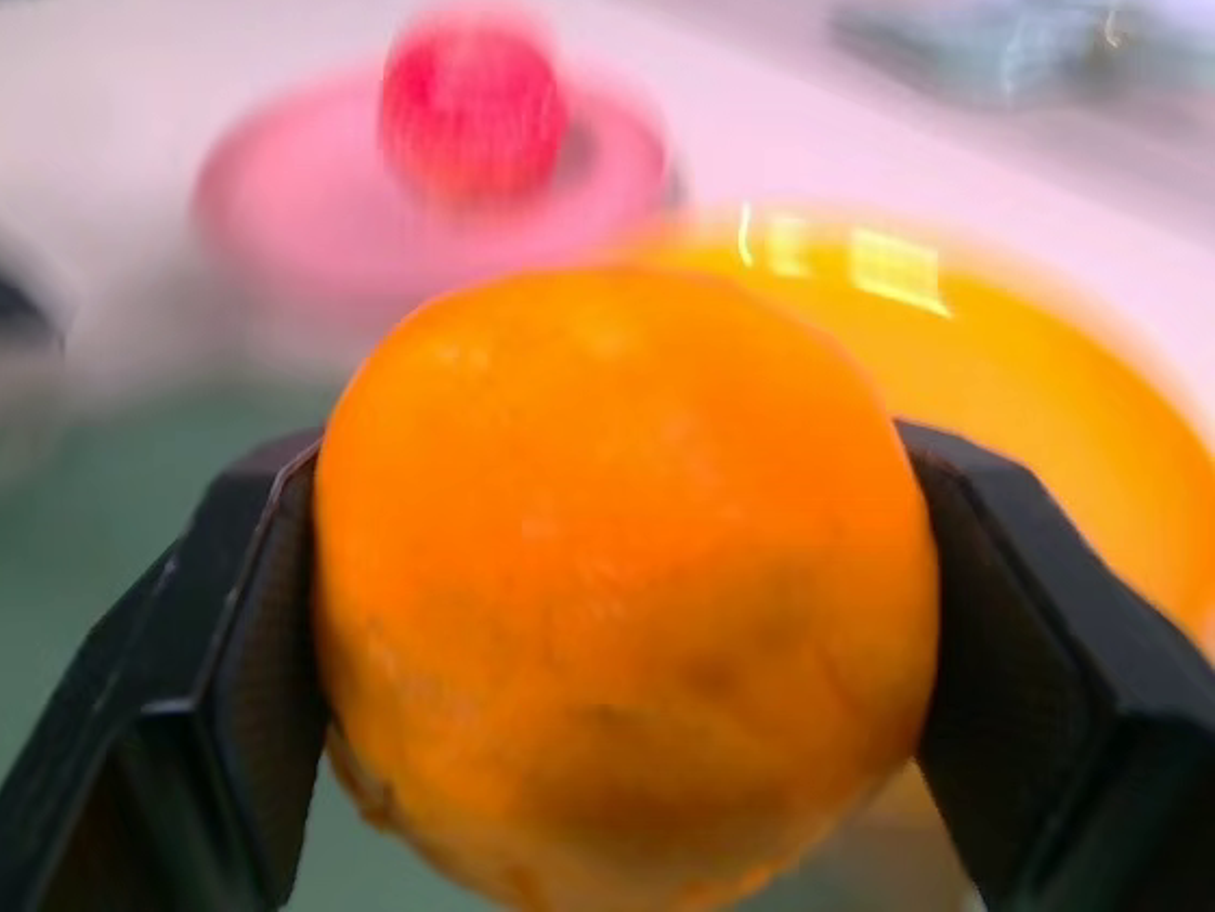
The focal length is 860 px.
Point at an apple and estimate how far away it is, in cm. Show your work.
Location: (471, 109)
Edge pixels: (474, 14), (474, 202)
Size in pixels = 202 - 14 = 188 px
True size ≈ 7.3 cm
Distance from the camera = focal length · true size / size in pixels = 860 · 7.3 / 188 = 33.4 cm
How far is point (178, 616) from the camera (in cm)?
6.2
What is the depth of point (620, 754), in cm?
6.5
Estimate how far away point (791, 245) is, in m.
0.290
